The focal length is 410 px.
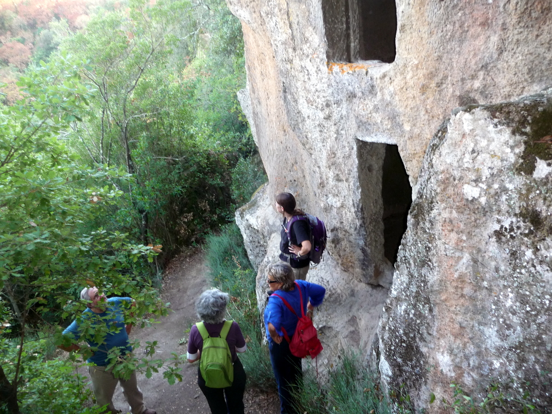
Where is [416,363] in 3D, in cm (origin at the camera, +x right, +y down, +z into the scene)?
(100, 111, 288)

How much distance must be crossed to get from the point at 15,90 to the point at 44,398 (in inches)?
583

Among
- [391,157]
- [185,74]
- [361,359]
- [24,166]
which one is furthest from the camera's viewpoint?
[185,74]

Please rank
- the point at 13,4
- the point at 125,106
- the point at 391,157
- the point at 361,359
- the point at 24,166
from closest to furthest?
the point at 24,166
the point at 361,359
the point at 391,157
the point at 125,106
the point at 13,4

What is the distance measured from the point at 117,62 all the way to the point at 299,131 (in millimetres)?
6142

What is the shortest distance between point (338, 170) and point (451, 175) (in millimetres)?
2141

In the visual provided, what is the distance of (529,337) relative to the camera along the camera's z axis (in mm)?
2232

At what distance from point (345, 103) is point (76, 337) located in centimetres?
337

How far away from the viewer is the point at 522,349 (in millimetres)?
2270

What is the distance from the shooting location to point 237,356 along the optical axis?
11.6 ft

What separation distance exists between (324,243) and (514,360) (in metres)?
2.30

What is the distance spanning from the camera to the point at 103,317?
3299mm

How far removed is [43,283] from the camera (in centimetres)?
315

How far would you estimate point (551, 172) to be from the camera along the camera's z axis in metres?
2.08

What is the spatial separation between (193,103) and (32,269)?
891 cm

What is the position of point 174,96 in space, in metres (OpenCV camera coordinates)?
(-2.46, -2.66, 9.80)

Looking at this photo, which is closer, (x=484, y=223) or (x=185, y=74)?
(x=484, y=223)

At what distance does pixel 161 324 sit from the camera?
7.57 m

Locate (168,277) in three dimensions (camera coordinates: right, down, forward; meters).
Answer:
(-2.54, 1.66, 9.57)

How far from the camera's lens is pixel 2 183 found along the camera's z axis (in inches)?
122

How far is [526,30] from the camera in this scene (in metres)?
2.59

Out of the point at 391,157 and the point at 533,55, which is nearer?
the point at 533,55

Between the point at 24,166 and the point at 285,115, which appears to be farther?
the point at 285,115
